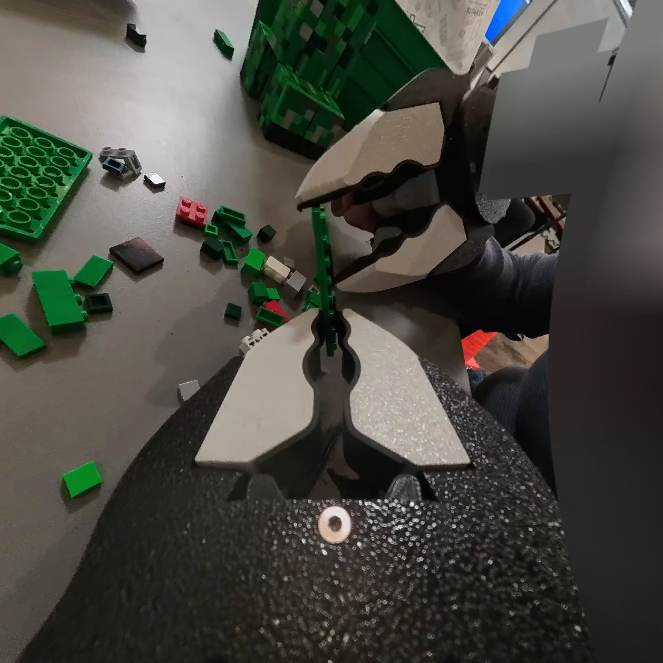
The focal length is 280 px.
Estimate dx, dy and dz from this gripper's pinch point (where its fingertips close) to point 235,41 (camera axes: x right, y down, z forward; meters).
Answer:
(-0.112, -0.328, 0.180)

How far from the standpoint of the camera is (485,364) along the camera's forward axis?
6.468 feet

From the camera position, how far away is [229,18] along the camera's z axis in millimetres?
346

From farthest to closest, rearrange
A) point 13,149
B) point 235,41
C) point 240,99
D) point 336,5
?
point 235,41, point 240,99, point 336,5, point 13,149

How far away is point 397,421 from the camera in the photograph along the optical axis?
0.240 feet

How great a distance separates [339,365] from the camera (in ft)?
0.611

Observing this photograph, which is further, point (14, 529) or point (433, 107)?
point (433, 107)

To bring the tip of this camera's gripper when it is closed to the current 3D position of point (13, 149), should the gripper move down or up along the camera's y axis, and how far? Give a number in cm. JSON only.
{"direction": "up", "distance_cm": 7.2}

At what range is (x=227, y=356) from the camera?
14.4 cm

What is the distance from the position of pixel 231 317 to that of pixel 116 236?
6.7 cm

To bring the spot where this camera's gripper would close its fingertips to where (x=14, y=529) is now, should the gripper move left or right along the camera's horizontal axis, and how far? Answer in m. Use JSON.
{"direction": "left", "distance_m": 0.093}

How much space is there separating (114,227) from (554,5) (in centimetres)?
660.9

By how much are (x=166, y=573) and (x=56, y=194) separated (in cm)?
16.4

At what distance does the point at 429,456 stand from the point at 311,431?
0.029 metres

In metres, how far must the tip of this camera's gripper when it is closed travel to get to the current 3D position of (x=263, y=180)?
0.157

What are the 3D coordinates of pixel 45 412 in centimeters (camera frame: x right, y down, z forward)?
(-9.9, 2.8, 9.6)

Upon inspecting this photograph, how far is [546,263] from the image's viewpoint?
0.315 meters

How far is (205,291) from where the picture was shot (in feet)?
0.502

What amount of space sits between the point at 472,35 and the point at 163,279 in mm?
542

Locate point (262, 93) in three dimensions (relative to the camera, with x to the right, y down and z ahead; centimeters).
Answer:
(-7.1, -24.4, 28.5)

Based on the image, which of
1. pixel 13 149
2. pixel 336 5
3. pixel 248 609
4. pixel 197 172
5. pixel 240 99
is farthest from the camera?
pixel 240 99

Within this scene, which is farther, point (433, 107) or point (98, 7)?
point (98, 7)

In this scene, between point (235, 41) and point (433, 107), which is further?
point (235, 41)

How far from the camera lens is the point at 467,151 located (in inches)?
5.86

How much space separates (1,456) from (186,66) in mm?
314

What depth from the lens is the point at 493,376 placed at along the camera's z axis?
1.164ft

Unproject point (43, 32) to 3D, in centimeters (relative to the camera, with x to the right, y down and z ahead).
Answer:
(-17.5, -18.2, 16.9)
